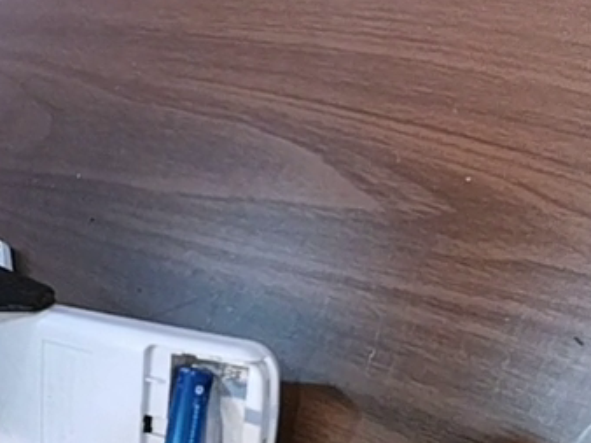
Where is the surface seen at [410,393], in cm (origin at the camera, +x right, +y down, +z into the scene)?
(3.2, 4.6, 15.7)

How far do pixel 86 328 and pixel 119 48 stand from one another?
0.172 m

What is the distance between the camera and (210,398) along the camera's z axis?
14.8cm

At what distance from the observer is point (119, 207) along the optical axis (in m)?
0.233

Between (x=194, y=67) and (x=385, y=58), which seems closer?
(x=385, y=58)

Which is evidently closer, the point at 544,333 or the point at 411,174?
the point at 544,333

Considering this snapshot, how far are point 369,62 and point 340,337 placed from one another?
97 millimetres

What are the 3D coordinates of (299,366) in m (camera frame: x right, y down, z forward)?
(0.002, 0.043, 0.174)

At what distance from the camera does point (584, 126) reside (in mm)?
164

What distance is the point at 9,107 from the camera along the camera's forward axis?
0.307 metres

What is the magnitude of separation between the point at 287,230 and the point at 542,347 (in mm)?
89

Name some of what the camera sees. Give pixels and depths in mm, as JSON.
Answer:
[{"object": "white remote control", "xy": [44, 393], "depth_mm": 157}]

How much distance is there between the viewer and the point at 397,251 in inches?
6.90

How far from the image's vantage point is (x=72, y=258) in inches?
9.26

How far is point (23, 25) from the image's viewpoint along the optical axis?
0.340 metres

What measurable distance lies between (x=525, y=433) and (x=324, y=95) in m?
0.131

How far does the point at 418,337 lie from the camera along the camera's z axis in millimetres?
163

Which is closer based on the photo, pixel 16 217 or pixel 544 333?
pixel 544 333
